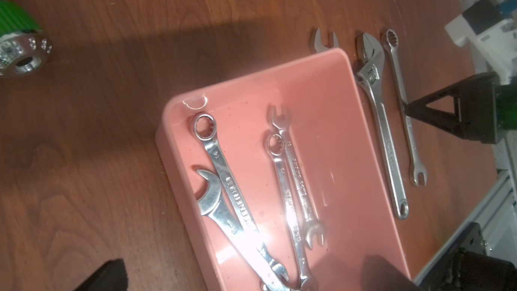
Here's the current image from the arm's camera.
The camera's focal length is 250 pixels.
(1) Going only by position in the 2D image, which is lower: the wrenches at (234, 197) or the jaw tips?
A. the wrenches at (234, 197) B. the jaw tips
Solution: B
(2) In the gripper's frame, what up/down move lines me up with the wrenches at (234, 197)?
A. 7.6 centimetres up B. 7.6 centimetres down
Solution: B
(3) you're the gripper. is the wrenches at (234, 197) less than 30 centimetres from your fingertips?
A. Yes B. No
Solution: A
